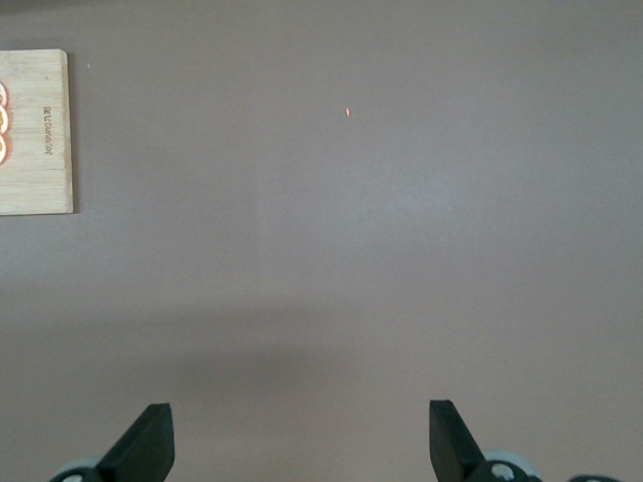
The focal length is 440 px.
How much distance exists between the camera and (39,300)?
2.161ft

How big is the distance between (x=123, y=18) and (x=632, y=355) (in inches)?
35.29

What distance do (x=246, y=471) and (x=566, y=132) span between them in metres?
0.686

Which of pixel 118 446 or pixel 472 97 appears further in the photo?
pixel 472 97

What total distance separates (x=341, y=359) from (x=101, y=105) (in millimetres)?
518

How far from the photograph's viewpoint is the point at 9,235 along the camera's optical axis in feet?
2.165

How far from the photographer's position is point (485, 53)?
626mm

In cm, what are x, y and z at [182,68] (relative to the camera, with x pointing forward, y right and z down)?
(64.8, -20.4, -25.4)

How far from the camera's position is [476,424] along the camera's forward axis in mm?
627

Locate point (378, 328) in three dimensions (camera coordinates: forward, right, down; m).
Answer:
(0.634, 0.084, 0.128)

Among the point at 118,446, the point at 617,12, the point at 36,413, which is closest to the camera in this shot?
the point at 118,446

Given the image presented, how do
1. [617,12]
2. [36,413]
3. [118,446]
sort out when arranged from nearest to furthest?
[118,446] → [617,12] → [36,413]

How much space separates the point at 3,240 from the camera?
660 mm

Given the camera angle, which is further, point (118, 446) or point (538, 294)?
point (538, 294)

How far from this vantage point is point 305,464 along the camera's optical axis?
25.17 inches

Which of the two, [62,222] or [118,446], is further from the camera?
[62,222]

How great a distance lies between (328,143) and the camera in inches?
25.11

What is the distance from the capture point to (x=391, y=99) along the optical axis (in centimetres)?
63.3

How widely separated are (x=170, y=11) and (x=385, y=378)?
62.6 cm

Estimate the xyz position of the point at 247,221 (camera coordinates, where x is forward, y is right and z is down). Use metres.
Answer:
(0.644, -0.109, -0.029)

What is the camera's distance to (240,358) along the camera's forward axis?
0.644 m

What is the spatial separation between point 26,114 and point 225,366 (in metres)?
0.469

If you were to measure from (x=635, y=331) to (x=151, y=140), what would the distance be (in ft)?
2.503
